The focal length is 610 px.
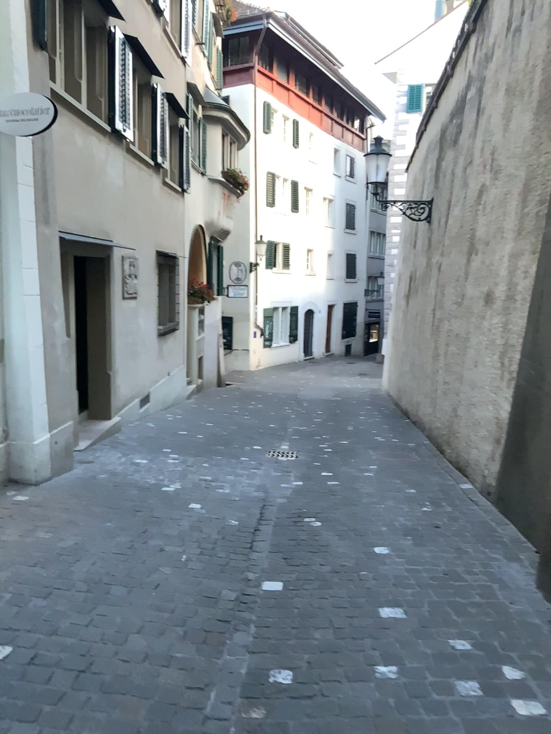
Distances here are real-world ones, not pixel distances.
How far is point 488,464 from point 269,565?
2.07 m

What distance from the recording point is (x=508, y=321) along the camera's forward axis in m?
4.66

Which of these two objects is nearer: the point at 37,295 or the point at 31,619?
the point at 31,619

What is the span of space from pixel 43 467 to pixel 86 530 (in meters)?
1.21

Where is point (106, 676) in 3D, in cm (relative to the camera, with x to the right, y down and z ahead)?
(-61, 116, 223)

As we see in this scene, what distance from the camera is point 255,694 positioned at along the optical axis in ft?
7.16

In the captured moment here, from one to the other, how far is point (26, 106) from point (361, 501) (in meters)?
3.80

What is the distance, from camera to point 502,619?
2752 millimetres

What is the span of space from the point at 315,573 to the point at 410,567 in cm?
53

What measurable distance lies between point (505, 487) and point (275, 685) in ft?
8.75

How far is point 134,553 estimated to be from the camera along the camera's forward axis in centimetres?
344

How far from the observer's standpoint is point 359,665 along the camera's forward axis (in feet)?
7.77

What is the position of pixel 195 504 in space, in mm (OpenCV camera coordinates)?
(-580, 1068, 4484)

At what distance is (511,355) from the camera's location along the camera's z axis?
14.8 feet

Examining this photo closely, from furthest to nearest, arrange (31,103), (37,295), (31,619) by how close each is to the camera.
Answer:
1. (37,295)
2. (31,103)
3. (31,619)

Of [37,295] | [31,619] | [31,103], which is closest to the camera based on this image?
[31,619]

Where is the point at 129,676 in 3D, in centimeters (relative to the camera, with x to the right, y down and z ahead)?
(-53, 117, 225)

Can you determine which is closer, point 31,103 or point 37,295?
point 31,103

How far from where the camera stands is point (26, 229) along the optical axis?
4586 mm

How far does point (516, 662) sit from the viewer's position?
2.39 m

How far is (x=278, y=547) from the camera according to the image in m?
3.67

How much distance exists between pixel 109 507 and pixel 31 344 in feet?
4.68
